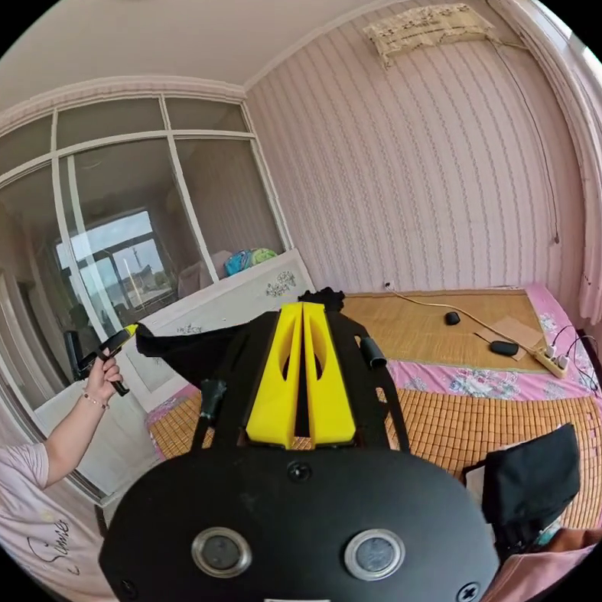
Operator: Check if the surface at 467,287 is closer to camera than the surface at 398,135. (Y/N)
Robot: N
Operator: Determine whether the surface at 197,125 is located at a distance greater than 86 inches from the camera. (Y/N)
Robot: N
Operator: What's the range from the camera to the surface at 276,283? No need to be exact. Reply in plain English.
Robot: It's roughly 64 inches from the lens.
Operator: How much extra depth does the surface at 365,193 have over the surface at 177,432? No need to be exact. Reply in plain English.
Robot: 21 inches, approximately.
